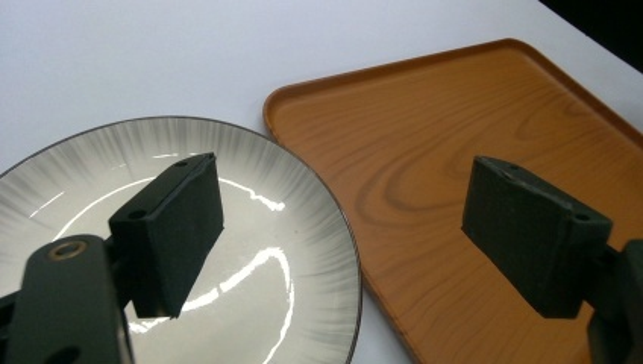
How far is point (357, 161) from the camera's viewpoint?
247mm

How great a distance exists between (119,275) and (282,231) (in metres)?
0.129

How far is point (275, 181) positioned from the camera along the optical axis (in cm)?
20.4

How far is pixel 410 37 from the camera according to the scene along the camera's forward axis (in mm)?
373

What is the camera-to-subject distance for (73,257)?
6.5cm

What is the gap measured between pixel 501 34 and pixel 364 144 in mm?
331

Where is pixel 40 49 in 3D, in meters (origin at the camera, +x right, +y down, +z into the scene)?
(-0.203, -0.096, 0.237)

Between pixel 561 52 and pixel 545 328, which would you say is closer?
pixel 545 328

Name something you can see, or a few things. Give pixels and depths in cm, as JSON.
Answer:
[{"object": "plate", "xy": [250, 188], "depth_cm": 20.6}, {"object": "tray", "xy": [423, 137], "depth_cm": 28.0}]

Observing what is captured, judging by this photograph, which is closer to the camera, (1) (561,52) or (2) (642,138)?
(2) (642,138)

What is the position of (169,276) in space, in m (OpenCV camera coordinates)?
(-0.035, 0.022, 0.076)

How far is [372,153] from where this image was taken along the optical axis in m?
0.254

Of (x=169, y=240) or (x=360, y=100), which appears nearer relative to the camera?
(x=169, y=240)

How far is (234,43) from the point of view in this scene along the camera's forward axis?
11.44 inches

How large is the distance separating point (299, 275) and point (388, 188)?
0.310 feet

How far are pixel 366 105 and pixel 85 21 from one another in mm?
239

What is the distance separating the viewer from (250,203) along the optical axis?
0.203 meters

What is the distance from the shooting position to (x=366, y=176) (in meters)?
0.240
